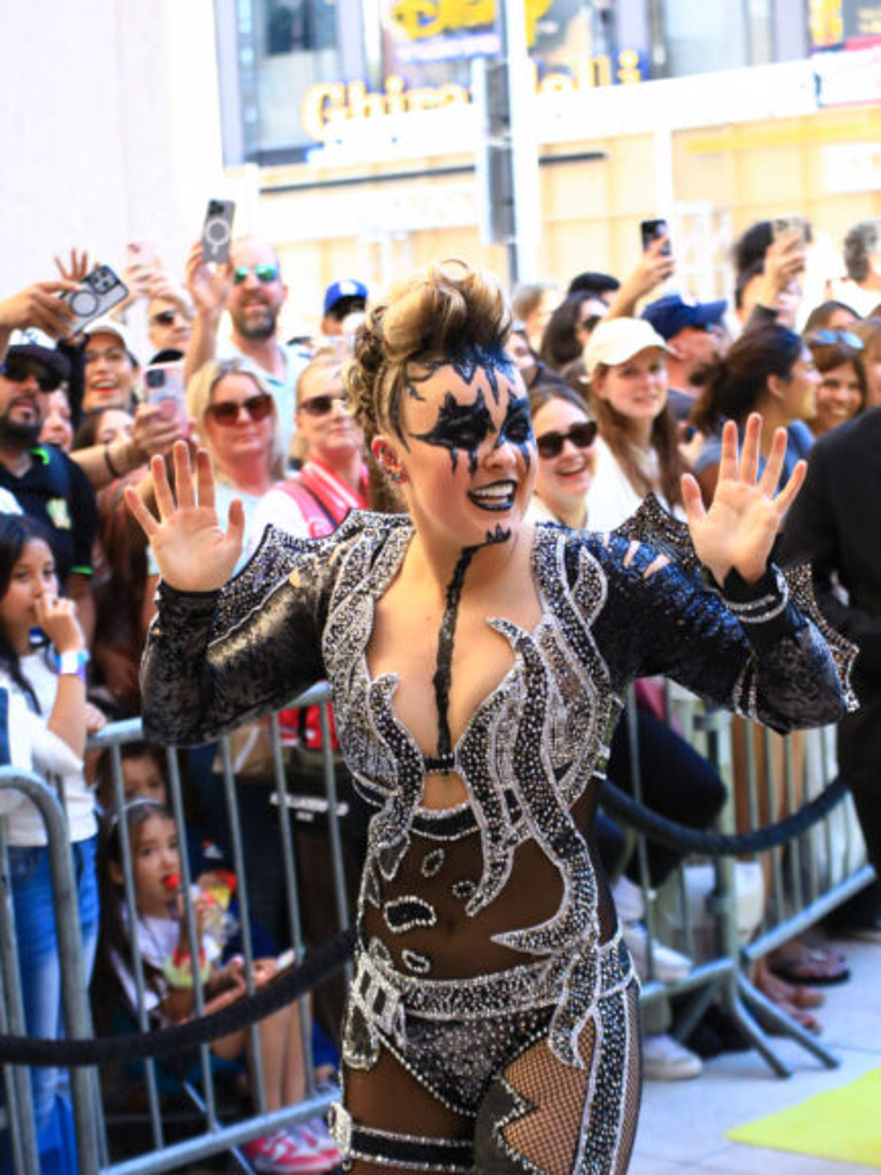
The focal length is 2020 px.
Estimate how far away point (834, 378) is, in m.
7.46
